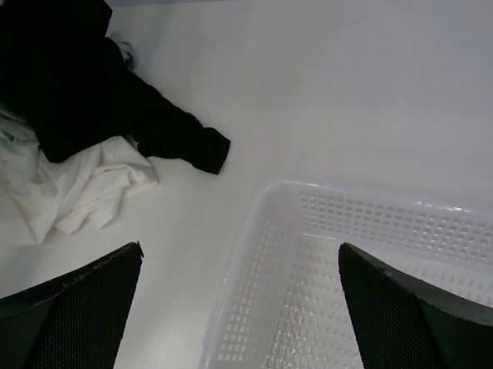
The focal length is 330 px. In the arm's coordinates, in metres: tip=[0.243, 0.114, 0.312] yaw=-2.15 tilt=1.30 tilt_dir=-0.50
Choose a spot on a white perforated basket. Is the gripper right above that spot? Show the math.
White perforated basket: at (254, 251)
Going straight down, the gripper lands at: (306, 310)
Offset right in the image: about -0.046 m
Offset up in the image: about 0.058 m
Image right, in the arm's axes = (cos(yaw), sin(yaw)) = (cos(-2.15), sin(-2.15)) = (-0.547, -0.837)
Image up, in the arm's axes = (-sin(yaw), cos(yaw)) = (0.837, -0.547)
Move = offset right * image right + offset up * image up = -0.046 * (-0.547, -0.837) + 0.058 * (0.837, -0.547) = (0.074, 0.007) m
Target = tip + move = (0.243, 0.114) + (0.074, 0.007) = (0.317, 0.121) m
Distance to move = sqrt(0.074^2 + 0.007^2) = 0.074 m
Lined up (within 0.02 m)? 0.074 >= 0.02, so no
